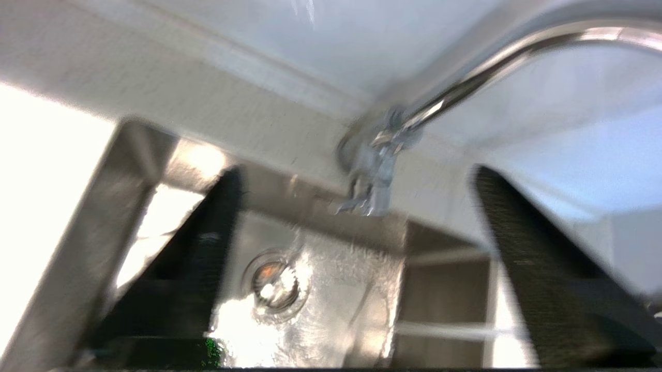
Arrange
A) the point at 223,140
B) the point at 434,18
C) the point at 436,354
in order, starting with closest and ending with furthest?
the point at 434,18, the point at 223,140, the point at 436,354

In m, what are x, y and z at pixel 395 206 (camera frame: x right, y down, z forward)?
(0.083, 0.021, 0.439)

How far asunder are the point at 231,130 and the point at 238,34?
10.3 cm

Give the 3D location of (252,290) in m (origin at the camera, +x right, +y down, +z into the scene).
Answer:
(-0.131, 0.165, 0.553)

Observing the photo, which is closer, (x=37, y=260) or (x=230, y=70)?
(x=37, y=260)

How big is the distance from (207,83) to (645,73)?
436 millimetres

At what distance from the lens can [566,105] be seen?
1.181ft

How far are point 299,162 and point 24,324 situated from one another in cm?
29.7

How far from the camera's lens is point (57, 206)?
0.311m

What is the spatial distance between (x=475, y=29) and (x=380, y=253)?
18.03 inches

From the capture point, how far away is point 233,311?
1.753ft

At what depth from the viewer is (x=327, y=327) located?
593 millimetres

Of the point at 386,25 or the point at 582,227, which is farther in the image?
the point at 582,227

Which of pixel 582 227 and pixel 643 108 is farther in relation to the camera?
pixel 582 227

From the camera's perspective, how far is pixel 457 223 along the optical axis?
0.476 m

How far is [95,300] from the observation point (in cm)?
42.3

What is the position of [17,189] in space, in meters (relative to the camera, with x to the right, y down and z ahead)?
(-0.288, -0.002, 0.303)

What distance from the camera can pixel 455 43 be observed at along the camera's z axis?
0.302 meters

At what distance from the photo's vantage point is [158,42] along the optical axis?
0.373m

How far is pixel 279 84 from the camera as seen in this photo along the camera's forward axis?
40.3cm

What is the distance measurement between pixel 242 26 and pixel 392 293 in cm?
52.2

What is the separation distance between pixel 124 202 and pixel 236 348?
0.280 m

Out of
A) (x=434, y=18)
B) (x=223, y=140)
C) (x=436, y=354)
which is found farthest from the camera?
(x=436, y=354)
